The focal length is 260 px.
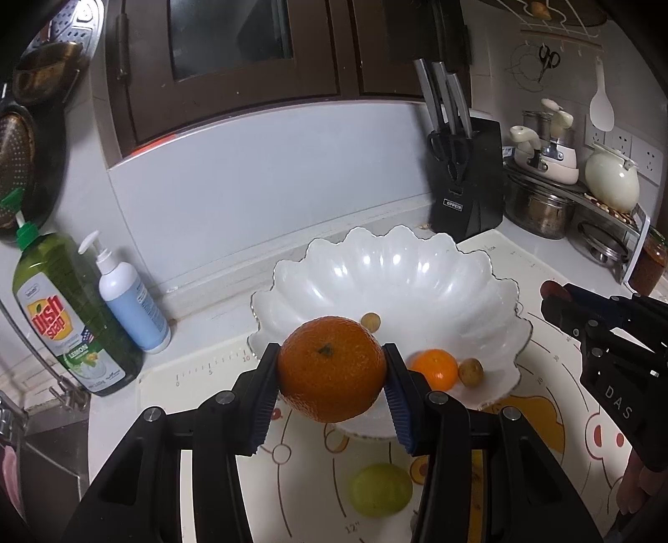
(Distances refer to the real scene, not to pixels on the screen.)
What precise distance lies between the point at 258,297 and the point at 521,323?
26.9 centimetres

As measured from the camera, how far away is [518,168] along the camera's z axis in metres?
0.43

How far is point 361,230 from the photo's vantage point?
1.154 ft

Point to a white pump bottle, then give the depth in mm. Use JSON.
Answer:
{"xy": [130, 301], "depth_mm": 241}

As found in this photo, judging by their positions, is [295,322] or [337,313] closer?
[295,322]

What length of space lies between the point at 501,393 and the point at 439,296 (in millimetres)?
176

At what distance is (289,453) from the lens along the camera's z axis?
7.66 inches

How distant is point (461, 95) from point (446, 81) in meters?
0.03

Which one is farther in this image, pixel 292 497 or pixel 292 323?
pixel 292 323

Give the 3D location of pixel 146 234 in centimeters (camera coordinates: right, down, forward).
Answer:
(-25.0, -6.7, 27.8)

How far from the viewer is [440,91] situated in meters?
0.28

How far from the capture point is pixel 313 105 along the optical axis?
0.30 metres

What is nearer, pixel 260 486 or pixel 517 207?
pixel 260 486

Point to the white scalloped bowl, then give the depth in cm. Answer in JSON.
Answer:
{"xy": [418, 267], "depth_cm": 33.7}

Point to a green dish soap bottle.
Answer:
(71, 309)

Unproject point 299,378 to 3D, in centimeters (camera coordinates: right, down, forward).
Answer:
(-1.2, 3.5, 9.0)

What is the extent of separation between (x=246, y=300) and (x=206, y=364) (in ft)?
0.39

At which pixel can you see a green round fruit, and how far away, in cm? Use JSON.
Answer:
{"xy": [381, 490], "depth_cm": 13.2}

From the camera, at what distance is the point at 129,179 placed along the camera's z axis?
0.751 feet

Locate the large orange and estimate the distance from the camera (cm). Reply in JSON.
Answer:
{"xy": [332, 369], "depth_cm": 8.9}

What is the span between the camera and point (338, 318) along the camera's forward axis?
109 mm

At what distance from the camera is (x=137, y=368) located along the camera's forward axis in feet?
0.88
